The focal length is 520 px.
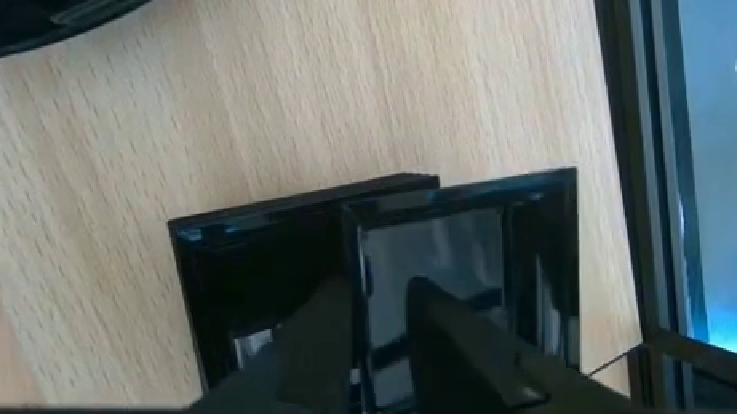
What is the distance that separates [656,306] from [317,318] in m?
0.23

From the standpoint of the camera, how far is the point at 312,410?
0.06m

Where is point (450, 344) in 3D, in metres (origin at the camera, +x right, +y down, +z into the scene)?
(0.012, 0.021, 0.080)

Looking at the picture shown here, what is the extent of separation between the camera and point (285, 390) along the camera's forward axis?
0.202ft

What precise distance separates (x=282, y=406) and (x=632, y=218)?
0.754 ft

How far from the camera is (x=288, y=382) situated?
6.3 cm

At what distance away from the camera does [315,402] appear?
62mm

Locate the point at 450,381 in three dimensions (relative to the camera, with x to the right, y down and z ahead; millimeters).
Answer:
(12, 26, 81)

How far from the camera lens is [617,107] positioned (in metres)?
0.24

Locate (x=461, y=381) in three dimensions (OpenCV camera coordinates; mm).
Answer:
(13, 25, 76)

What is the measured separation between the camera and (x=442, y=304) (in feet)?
0.30

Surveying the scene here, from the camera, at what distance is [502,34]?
206 millimetres

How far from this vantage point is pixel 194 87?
15.7 cm

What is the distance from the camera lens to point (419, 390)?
95 millimetres
